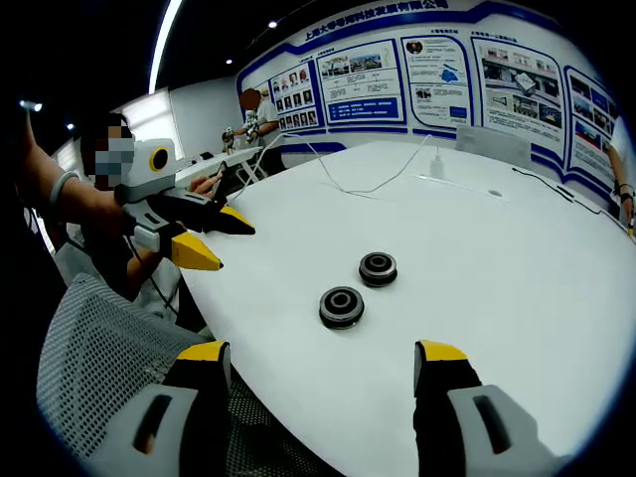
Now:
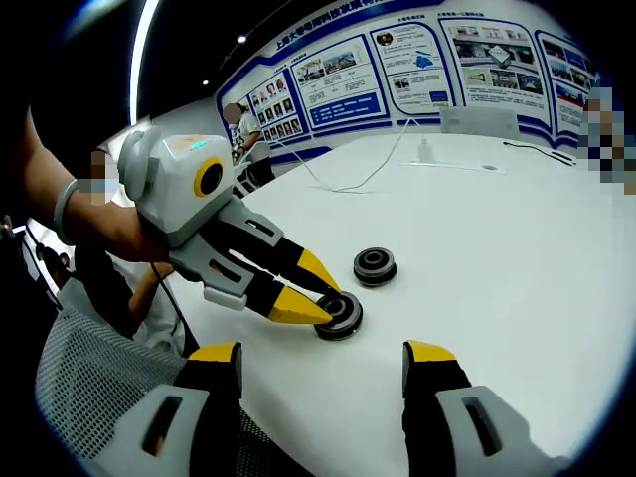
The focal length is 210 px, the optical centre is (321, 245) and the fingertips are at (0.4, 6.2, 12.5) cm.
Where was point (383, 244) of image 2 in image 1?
[387, 249]
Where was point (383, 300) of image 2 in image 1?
[383, 299]
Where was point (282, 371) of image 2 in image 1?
[284, 350]
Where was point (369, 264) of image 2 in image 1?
[373, 266]
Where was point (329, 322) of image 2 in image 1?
[333, 312]
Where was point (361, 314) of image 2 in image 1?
[363, 309]
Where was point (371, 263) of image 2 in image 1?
[375, 266]
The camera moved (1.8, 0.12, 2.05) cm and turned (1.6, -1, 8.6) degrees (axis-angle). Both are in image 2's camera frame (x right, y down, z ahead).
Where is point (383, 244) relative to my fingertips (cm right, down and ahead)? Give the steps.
Match in image 1: (387, 249)
Lens distortion: small
Corrected for the turn = (387, 249) rotated by (-1.6, 1, -8.6) degrees = (391, 245)
Disparity in x = 391 - 383 = 8 px, too small to triangulate
Depth ≈ 25.3 cm
Right of the camera = (x - centre x) * depth / focal length = (383 - 321) * 25.3 / 210 = 7.5 cm
Down from the camera = (y - centre y) * depth / focal length = (244 - 245) * 25.3 / 210 = -0.1 cm
From the fingertips = (right, down, depth) - fingertips = (7.5, -0.1, 25.3) - (0.4, 6.2, 12.5) = (7.1, -6.3, 12.8) cm
Between the fingers? no
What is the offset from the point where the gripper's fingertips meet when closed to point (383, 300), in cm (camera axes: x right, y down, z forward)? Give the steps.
Match in image 1: (383, 299)
Lens distortion: too large to triangulate
Depth ≈ 18.5 cm
Right of the camera ≈ 5.7 cm
Down from the camera ≈ 5.1 cm
From the fingertips = (right, down, depth) - fingertips = (5.7, 5.1, 18.5) - (0.4, 6.2, 12.5) = (5.3, -1.1, 6.0) cm
Between the fingers? no
